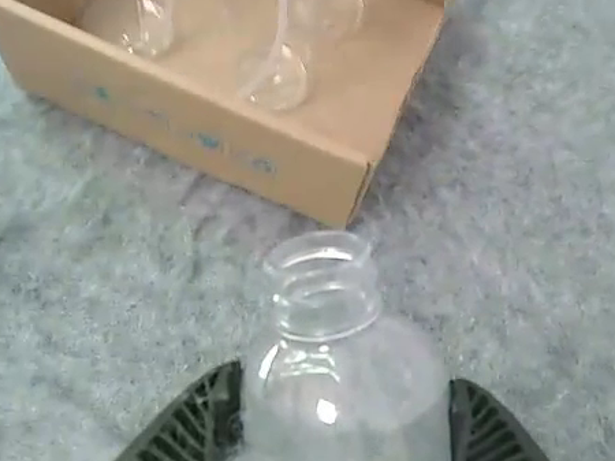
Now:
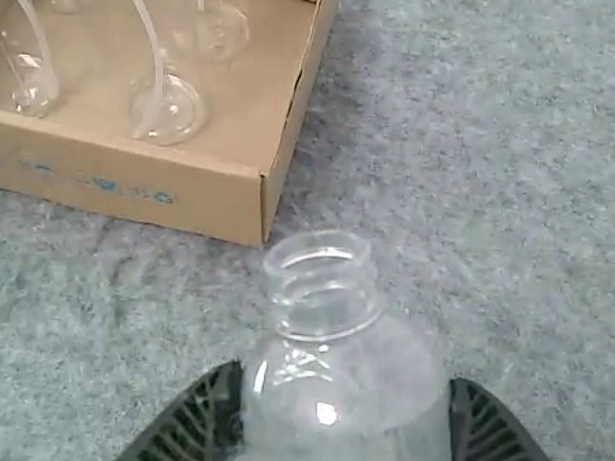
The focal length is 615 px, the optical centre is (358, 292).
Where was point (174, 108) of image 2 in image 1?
[277, 77]
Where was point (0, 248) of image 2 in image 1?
[92, 183]
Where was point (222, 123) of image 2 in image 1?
[321, 101]
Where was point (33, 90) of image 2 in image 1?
[148, 34]
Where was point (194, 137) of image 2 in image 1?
[296, 110]
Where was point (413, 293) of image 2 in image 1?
[480, 303]
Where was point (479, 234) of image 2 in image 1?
[553, 258]
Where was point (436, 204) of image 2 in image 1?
[517, 220]
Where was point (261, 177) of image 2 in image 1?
[368, 164]
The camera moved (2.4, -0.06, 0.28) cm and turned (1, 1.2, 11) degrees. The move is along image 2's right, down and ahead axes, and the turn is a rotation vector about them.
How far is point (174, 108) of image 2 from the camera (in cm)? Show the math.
Match in image 1: (277, 77)
Lens distortion: small
Without the rotation = (277, 77) rotated by (-1, -1.2, -11) degrees = (226, 109)
Parallax in x = 226 - 174 = 52 px
Pixels from centre = 226 - 358 = -132 px
Depth = (focal length * move right - pixels from centre * move ahead) / parallax = (615 * 2.4 - (-132) * 0.28) / 52 = (1476 - (-36.96)) / 52 = 1512.96 / 52 = 29.1 cm
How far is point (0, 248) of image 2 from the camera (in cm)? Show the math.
Match in image 1: (92, 183)
Lens distortion: small
Without the rotation = (92, 183) rotated by (-1, -1.2, -11) degrees = (62, 247)
Parallax in x = 62 - 0 = 62 px
Pixels from centre = 62 - 358 = -296 px
Depth = (focal length * move right - pixels from centre * move ahead) / parallax = (615 * 2.4 - (-296) * 0.28) / 62 = (1476 - (-82.88)) / 62 = 1558.88 / 62 = 25.1 cm
